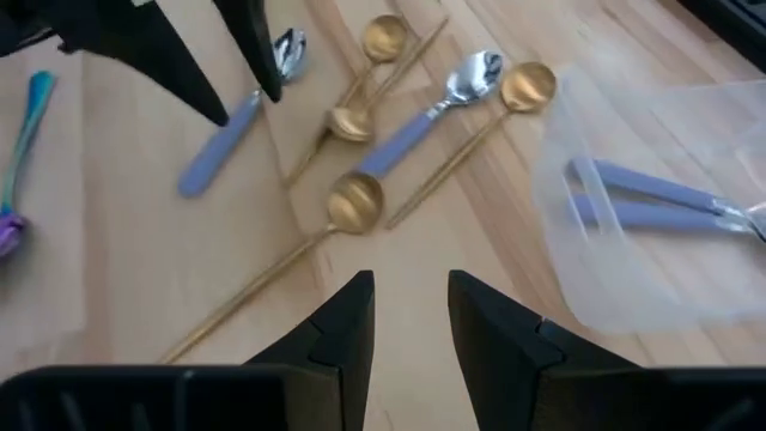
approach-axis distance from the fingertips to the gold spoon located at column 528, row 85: 21.0 centimeters
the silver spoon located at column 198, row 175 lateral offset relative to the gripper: 13.9 centimeters to the left
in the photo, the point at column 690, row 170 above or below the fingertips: above
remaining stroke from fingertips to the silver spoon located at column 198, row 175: 16.7 centimeters
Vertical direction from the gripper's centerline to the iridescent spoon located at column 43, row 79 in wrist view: up
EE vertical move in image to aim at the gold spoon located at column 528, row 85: up
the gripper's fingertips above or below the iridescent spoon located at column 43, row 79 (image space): below
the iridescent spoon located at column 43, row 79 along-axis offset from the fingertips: 24.2 centimeters
